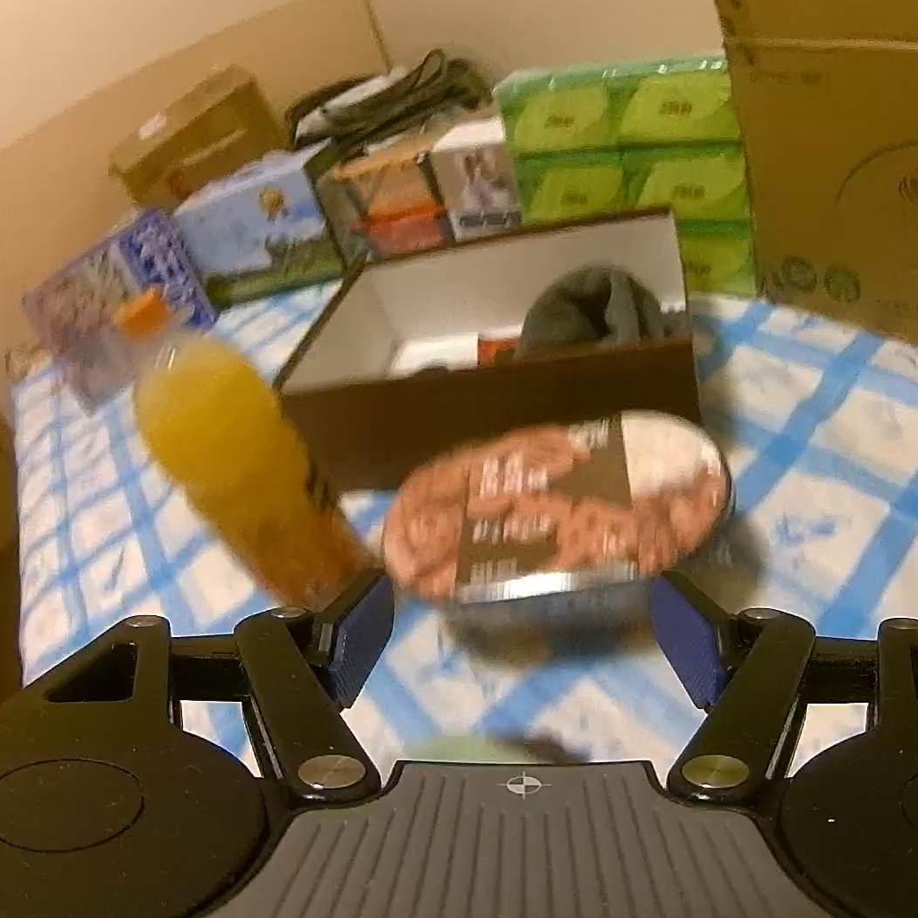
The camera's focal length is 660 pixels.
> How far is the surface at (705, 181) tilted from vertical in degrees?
7
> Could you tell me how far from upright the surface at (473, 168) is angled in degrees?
3
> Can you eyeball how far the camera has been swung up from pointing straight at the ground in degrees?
51
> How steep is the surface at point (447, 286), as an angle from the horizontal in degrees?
88
